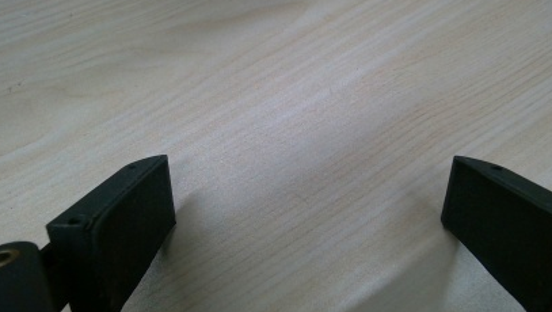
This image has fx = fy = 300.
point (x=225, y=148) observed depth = 112mm
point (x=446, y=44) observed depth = 133mm
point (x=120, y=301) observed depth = 64mm
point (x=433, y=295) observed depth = 89mm
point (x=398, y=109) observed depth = 118mm
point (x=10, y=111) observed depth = 121mm
